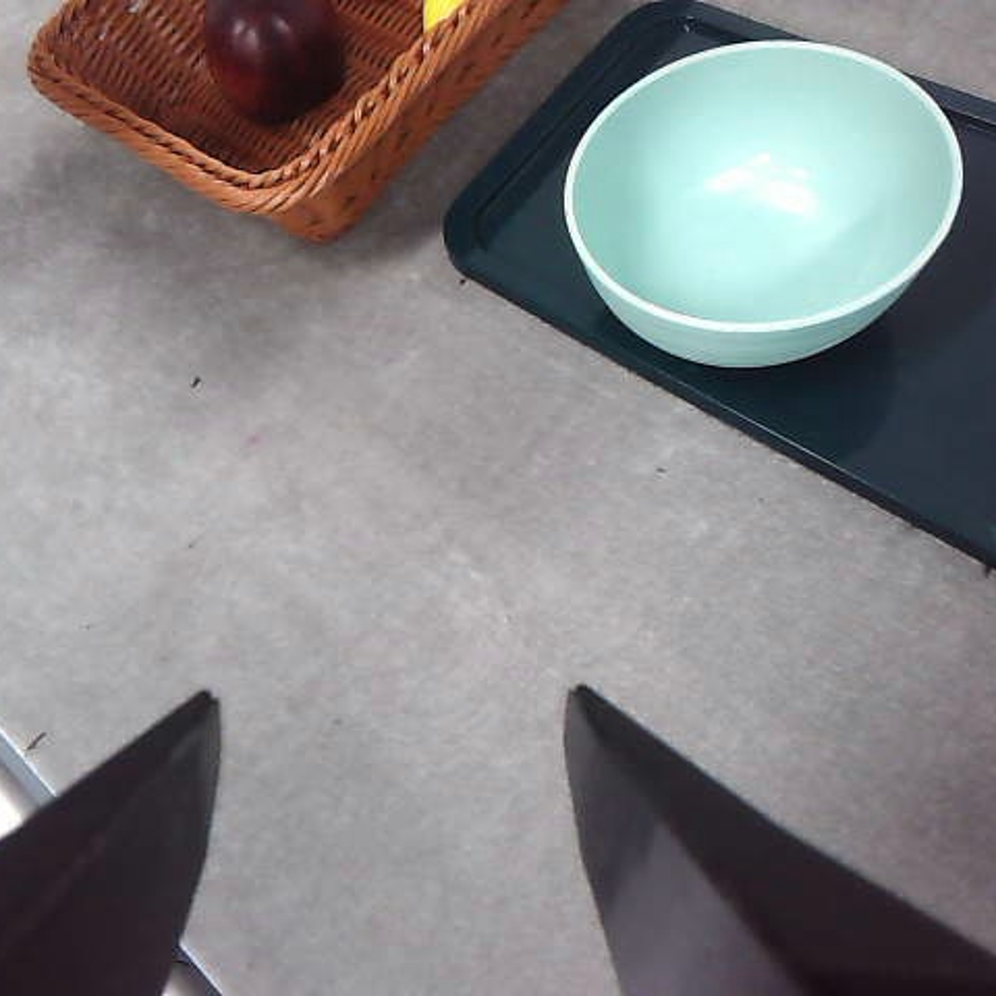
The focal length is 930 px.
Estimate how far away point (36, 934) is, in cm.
7.3
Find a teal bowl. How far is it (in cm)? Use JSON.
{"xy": [762, 198], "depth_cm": 36.0}
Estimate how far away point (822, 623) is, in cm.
29.7
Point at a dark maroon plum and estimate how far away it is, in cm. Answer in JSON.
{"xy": [270, 52], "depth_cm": 40.4}
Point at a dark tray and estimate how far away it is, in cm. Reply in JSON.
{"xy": [953, 413], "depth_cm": 31.1}
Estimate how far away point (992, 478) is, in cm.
29.8
